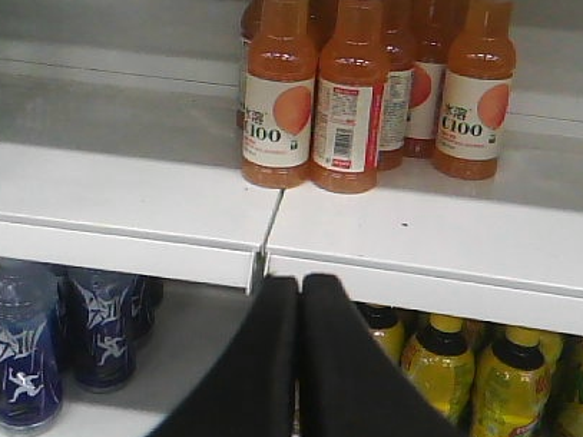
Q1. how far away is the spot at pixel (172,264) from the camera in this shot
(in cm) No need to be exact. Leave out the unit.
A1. 57

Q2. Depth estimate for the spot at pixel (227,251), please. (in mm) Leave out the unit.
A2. 564

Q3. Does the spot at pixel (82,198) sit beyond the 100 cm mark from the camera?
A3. no

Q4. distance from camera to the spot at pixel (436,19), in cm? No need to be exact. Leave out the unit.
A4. 68

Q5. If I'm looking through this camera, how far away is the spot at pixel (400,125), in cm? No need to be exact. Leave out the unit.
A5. 68

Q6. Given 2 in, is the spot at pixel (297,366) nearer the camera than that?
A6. no

